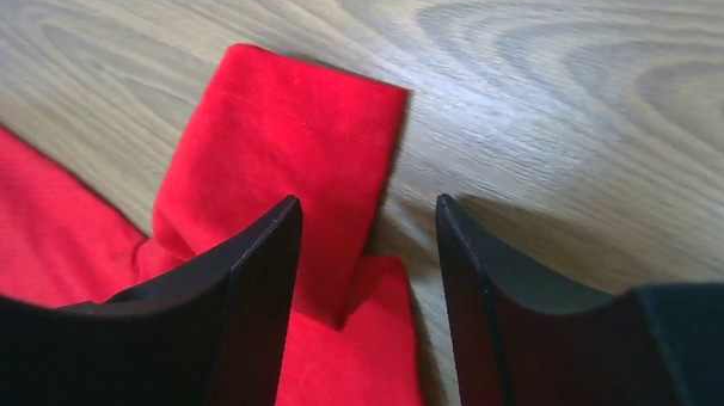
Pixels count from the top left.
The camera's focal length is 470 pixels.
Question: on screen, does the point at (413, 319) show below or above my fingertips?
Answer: Below.

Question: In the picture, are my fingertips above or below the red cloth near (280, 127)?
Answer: Below.

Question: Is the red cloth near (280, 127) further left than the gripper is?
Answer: Yes.

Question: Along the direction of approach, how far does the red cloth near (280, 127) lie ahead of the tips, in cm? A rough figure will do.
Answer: Around 4 cm.

